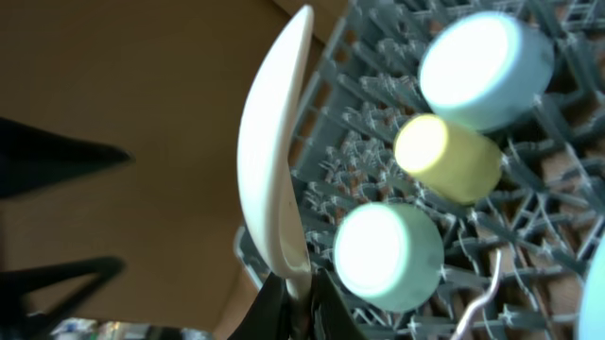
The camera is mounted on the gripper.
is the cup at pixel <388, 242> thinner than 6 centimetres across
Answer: no
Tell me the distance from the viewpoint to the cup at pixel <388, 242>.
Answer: Depth: 30.4 centimetres.
